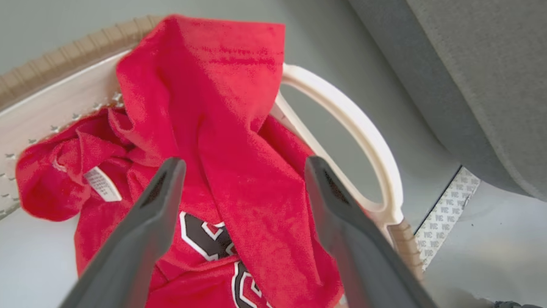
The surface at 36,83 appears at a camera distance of 125 mm.
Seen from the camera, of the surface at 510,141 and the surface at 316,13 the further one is the surface at 316,13.
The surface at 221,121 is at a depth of 145 mm.
